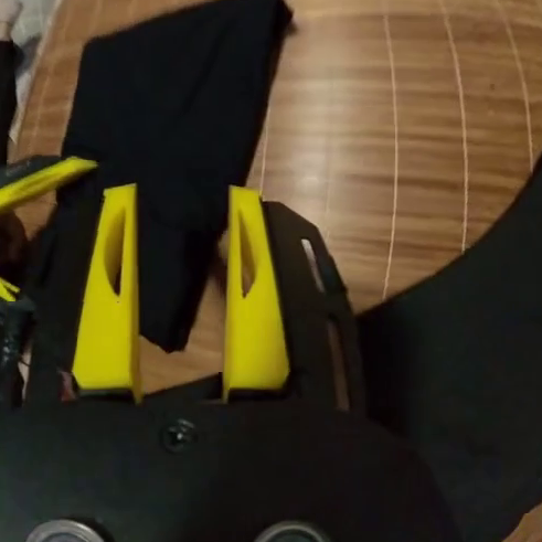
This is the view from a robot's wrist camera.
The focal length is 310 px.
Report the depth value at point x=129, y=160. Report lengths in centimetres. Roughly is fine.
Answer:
31 centimetres
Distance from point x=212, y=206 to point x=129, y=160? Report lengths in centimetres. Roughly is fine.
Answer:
12 centimetres
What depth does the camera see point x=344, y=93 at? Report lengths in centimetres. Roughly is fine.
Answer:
28 centimetres
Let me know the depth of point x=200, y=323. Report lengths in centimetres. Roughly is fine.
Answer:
33 centimetres
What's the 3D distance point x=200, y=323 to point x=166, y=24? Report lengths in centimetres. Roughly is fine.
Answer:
36 centimetres
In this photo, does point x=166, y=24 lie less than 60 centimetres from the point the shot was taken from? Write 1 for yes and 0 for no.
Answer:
1
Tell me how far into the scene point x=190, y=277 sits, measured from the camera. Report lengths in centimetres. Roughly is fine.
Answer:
31 centimetres
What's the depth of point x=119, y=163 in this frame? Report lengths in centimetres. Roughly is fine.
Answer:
31 centimetres
